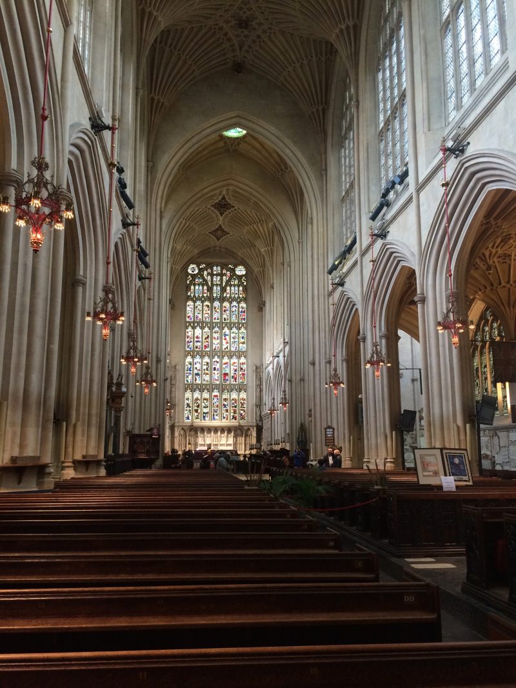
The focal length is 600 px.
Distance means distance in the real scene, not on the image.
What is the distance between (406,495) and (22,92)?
8.18m

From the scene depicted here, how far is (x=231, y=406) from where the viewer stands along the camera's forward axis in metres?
45.5

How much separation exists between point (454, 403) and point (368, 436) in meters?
5.78

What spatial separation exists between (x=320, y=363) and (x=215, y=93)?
1301 centimetres

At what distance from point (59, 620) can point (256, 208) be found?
3385 centimetres

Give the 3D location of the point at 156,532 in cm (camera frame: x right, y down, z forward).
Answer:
(-73, 136, 432)

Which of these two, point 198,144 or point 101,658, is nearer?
point 101,658

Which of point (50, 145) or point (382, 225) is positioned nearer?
point (50, 145)

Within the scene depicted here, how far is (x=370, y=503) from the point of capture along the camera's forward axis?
8789 mm

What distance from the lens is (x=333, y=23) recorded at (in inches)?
843

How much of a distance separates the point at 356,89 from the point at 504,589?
778 inches

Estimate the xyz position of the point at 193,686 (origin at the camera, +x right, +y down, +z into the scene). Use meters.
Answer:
(-0.17, 0.88, 1.54)

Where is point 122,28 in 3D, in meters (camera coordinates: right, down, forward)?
(-4.30, -9.99, 18.98)

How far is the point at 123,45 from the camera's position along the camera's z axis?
19.4 meters

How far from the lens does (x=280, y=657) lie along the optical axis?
1604 mm

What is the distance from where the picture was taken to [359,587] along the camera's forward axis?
98.0 inches

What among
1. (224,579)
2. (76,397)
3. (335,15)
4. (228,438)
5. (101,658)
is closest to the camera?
(101,658)

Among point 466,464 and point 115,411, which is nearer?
point 466,464

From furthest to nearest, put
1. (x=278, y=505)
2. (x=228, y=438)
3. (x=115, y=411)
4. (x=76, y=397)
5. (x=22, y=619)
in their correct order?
(x=228, y=438) → (x=115, y=411) → (x=76, y=397) → (x=278, y=505) → (x=22, y=619)

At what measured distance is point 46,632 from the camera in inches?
83.1

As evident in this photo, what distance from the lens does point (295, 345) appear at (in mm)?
31578

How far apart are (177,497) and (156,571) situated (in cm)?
370

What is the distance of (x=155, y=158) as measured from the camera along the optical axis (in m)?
26.1
